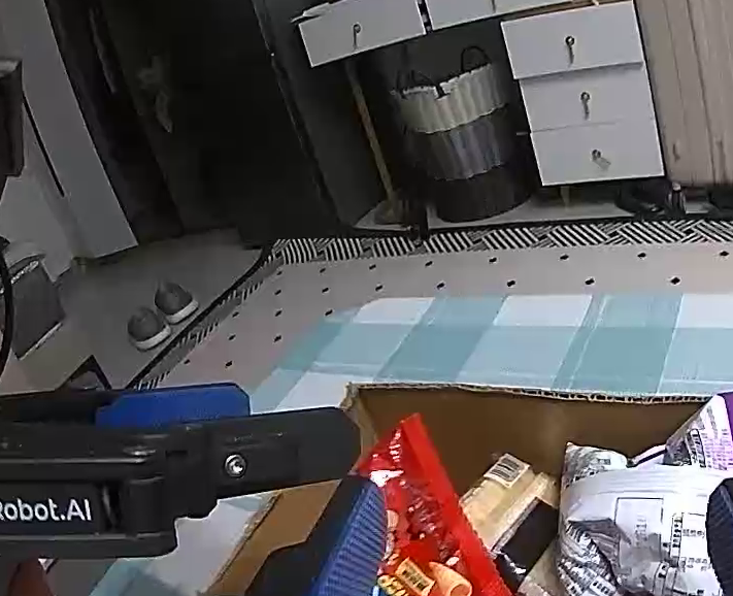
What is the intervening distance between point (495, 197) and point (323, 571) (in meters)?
1.780

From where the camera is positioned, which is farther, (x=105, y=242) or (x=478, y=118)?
(x=105, y=242)

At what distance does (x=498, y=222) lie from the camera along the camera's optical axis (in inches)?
70.20

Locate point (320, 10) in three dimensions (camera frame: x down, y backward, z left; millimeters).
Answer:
(-809, -1685, 173)

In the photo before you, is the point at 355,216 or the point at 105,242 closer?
the point at 355,216

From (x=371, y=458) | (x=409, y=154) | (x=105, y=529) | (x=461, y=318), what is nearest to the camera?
(x=105, y=529)

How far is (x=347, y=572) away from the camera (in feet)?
0.322

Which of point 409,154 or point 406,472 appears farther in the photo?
point 409,154

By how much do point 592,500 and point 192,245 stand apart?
2636 mm

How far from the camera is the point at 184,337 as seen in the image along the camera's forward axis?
6.296 feet

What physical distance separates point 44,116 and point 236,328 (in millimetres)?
1822

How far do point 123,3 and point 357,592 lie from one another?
255.5 centimetres

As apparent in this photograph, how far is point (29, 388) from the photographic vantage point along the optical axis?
1214 mm

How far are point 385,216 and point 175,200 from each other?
101.5 centimetres

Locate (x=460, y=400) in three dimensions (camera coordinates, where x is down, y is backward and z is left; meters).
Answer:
(0.045, -0.275, -0.041)

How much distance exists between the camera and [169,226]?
8.977 ft

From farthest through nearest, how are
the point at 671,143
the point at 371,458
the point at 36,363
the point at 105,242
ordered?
the point at 105,242
the point at 36,363
the point at 671,143
the point at 371,458

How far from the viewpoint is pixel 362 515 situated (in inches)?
4.25

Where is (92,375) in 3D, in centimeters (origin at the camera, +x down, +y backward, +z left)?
(21.2, -177.0, 83.8)

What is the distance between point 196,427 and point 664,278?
1284 millimetres

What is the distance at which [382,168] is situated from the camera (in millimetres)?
2051

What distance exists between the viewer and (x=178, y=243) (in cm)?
275.9

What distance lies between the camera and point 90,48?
7.795 ft
